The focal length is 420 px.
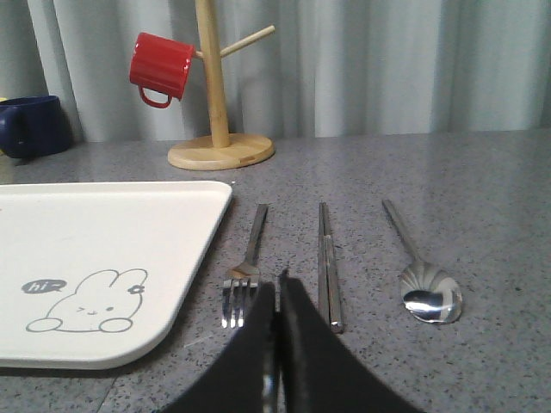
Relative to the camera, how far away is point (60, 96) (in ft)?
2.27

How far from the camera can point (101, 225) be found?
40.0cm

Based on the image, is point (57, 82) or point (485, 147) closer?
point (485, 147)

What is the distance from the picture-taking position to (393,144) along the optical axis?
604mm

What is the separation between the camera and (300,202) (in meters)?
0.43

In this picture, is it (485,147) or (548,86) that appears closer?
(485,147)

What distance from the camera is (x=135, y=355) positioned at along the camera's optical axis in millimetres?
229

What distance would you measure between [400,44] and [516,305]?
1.486 ft

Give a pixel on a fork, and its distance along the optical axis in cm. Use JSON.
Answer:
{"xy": [244, 267], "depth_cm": 29.3}

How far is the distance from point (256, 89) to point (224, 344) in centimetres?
47.0

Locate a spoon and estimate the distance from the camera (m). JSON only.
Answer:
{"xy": [421, 274], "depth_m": 0.297}

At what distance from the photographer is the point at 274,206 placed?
42.6 cm

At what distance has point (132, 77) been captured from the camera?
0.53m

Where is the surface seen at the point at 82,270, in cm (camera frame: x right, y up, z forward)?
(-14.7, -5.7, 32.9)

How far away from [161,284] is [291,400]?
0.23 meters

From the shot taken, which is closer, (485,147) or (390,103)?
(485,147)

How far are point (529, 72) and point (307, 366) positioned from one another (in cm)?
66.8

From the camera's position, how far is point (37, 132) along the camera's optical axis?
62.0 cm

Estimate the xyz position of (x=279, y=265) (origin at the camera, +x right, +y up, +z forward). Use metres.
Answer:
(0.005, -0.053, 0.323)
